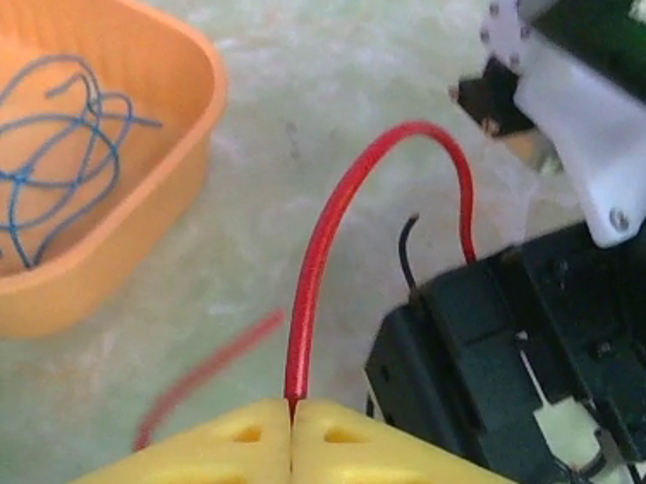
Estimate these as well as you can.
Which of these is closer to the viewer: pixel (334, 349) or pixel (450, 110)?
Answer: pixel (334, 349)
Check whether the distance from the camera to pixel (169, 318) is below 700 mm. Answer yes or no.
Answer: yes
Is pixel (26, 330) or pixel (639, 287) the nearer one?
Answer: pixel (639, 287)
